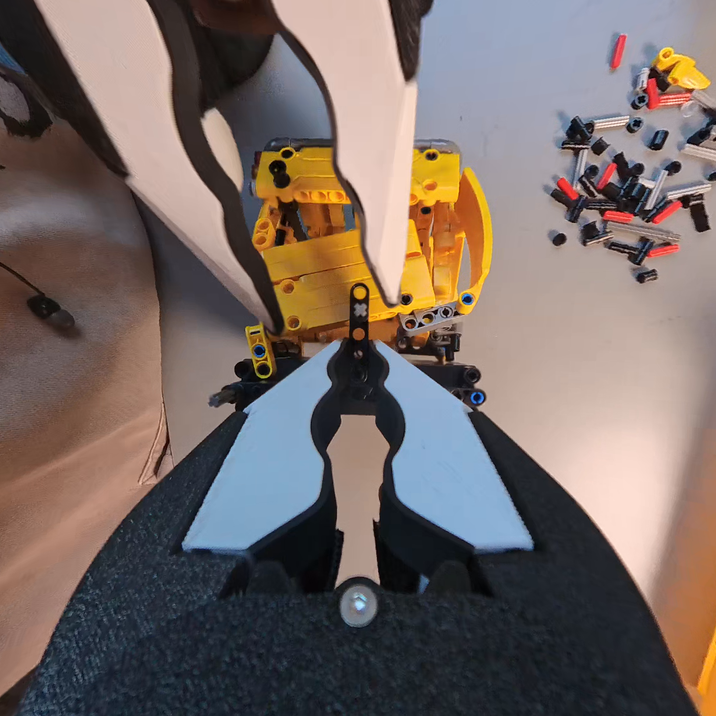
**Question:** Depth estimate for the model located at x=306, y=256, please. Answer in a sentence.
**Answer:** The camera is separated from the model located at x=306, y=256 by 15.8 centimetres.

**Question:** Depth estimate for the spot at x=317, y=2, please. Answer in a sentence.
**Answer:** The camera is separated from the spot at x=317, y=2 by 8.2 centimetres.

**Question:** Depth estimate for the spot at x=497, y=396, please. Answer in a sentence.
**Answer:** The camera is separated from the spot at x=497, y=396 by 24.6 centimetres.

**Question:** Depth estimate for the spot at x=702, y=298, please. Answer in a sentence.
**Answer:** The camera is separated from the spot at x=702, y=298 by 22.2 centimetres.

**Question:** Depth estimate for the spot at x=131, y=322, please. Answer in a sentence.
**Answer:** The camera is separated from the spot at x=131, y=322 by 25.5 centimetres.

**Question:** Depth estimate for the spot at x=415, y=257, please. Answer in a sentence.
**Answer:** The camera is separated from the spot at x=415, y=257 by 15.6 centimetres.

